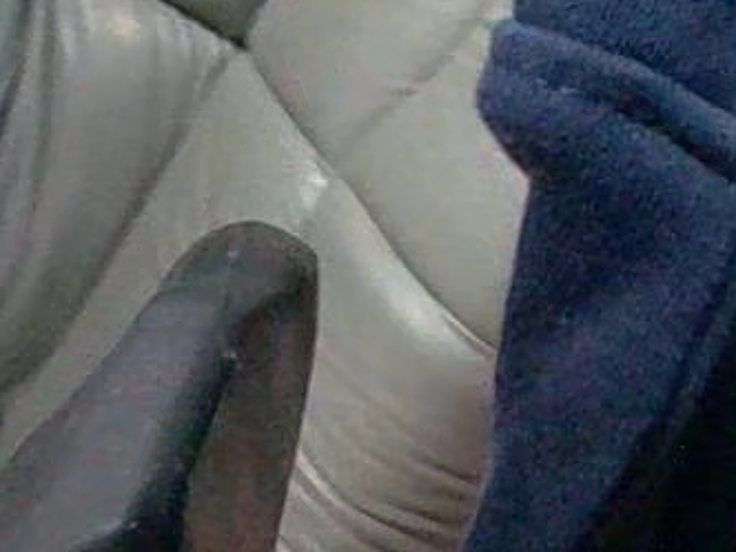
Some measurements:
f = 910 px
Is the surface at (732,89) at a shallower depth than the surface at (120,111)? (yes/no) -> yes
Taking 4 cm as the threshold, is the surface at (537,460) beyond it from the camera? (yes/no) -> yes
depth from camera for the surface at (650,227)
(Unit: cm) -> 6 cm
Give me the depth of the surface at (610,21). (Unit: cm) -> 7 cm
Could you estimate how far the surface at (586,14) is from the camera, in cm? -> 7 cm
